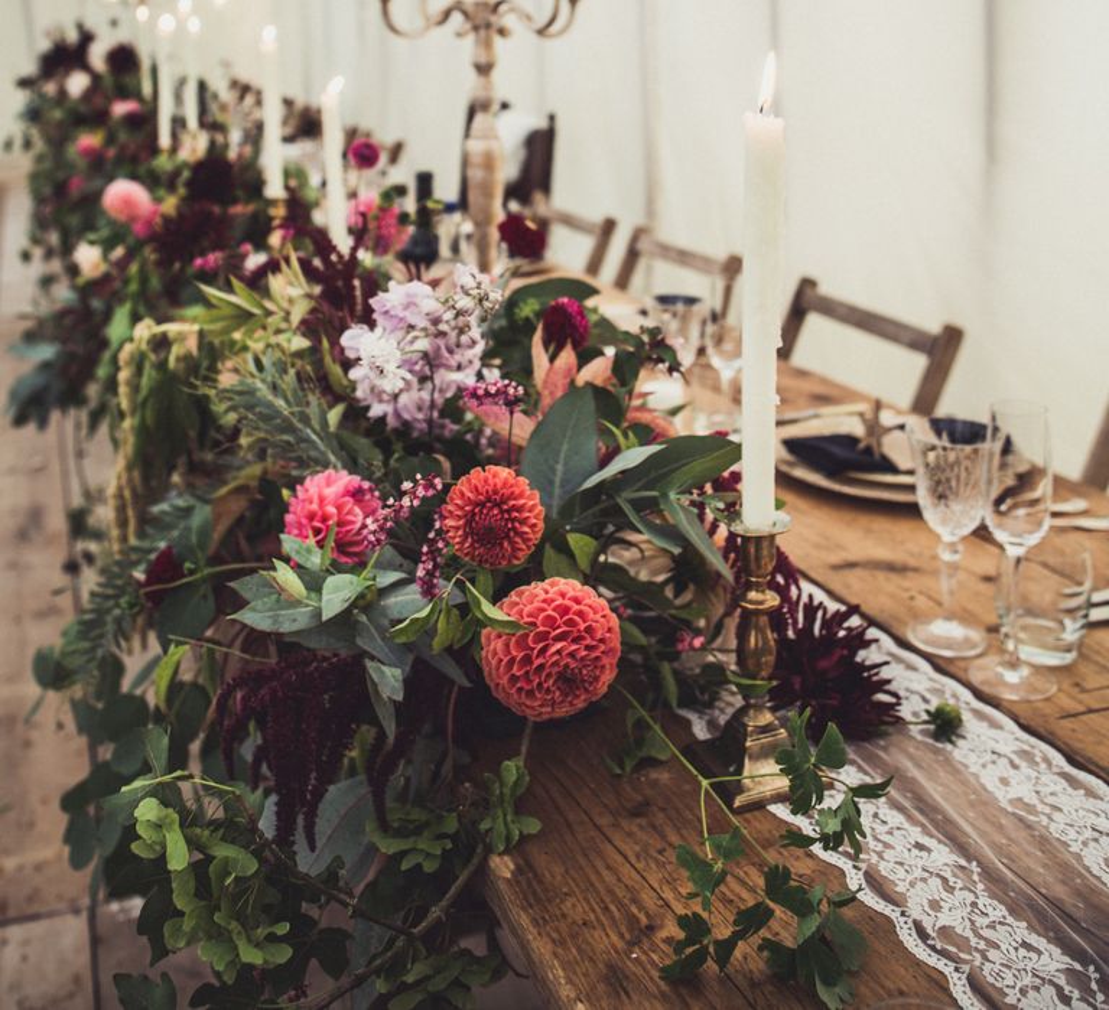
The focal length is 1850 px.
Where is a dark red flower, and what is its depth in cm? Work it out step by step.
Position in the image: (828, 662)
Endpoints: (774, 569), (872, 736)
Size in pixels = √((872 − 774)² + (736 − 569)²) = 194 px
Real size ≈ 11.9 cm
Depth = focal length × real size ÷ size in pixels = 1850 × 11.9 ÷ 194 = 113.5 cm
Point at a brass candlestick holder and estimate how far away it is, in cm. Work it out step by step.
Position in the image: (754, 662)
Endpoints: (742, 810), (780, 512)
Size in pixels = √((780 − 742)² + (810 − 512)²) = 300 px
Real size ≈ 16.7 cm
Depth = focal length × real size ÷ size in pixels = 1850 × 16.7 ÷ 300 = 103.0 cm
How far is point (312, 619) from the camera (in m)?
0.971
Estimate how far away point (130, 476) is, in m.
1.462
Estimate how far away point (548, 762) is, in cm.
107.8
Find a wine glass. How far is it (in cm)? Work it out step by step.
Position in the image: (1017, 536)
Endpoints: (1011, 700), (1020, 400)
Size in pixels = √((1020 − 1011)² + (700 − 400)²) = 300 px
Real size ≈ 19.5 cm
Depth = focal length × real size ÷ size in pixels = 1850 × 19.5 ÷ 300 = 120.2 cm
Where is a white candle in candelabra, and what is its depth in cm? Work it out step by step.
Position in the image: (763, 299)
Endpoints: (758, 528), (771, 52)
Size in pixels = √((771 − 758)² + (528 − 52)²) = 476 px
Real size ≈ 23.9 cm
Depth = focal length × real size ÷ size in pixels = 1850 × 23.9 ÷ 476 = 92.9 cm
